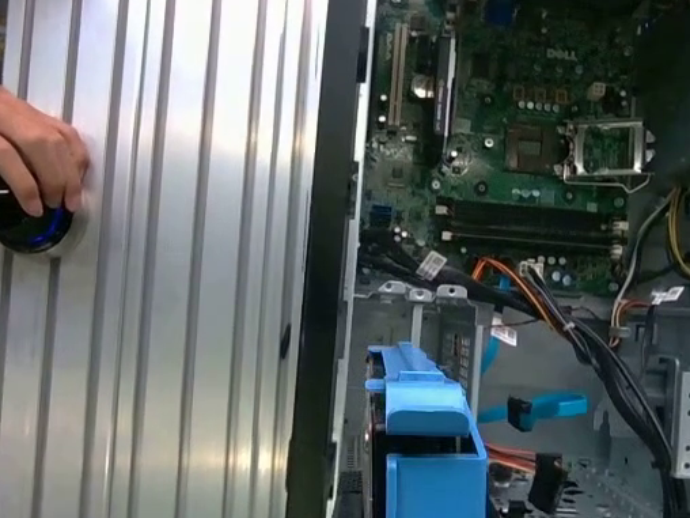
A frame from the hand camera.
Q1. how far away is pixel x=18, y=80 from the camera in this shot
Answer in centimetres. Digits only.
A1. 48.6

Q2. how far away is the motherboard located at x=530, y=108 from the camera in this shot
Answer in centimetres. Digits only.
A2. 44.6

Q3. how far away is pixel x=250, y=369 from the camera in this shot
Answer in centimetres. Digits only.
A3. 46.0

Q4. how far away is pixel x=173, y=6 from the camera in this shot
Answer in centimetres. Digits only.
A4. 49.2

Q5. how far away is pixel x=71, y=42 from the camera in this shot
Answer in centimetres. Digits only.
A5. 49.1

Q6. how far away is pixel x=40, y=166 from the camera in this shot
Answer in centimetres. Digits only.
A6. 41.9

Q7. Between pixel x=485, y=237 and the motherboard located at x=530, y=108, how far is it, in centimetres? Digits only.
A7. 11.7

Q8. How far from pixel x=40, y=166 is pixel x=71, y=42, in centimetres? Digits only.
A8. 13.9

